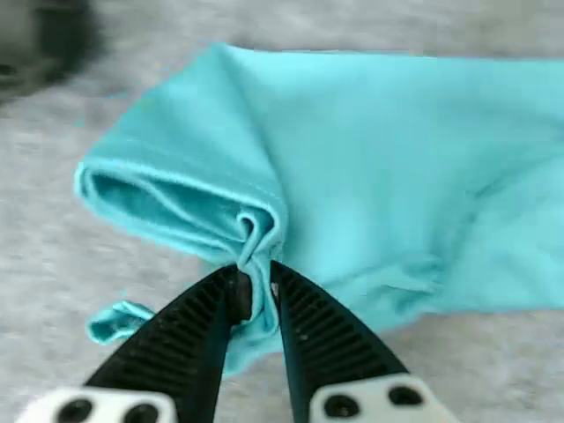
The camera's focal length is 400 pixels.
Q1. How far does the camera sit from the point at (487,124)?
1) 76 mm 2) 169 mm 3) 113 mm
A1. 2) 169 mm

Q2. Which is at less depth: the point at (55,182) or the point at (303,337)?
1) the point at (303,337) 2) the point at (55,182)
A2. 1) the point at (303,337)

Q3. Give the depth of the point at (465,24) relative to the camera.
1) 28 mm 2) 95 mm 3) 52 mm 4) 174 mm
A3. 4) 174 mm

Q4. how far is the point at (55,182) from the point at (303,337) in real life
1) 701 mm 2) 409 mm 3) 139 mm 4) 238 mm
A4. 3) 139 mm

